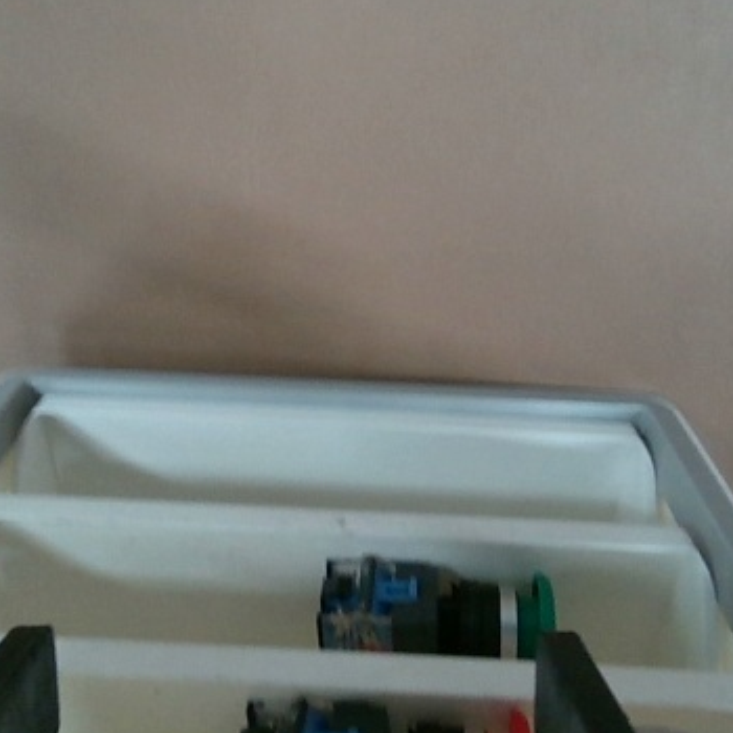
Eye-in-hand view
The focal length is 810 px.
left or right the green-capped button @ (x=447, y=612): Right.
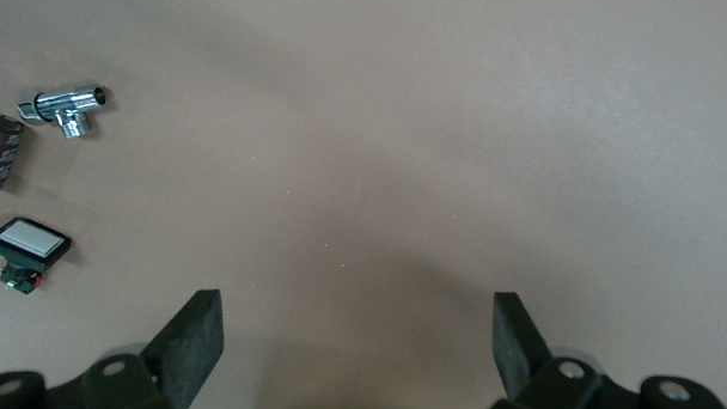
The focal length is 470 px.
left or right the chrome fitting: Left.
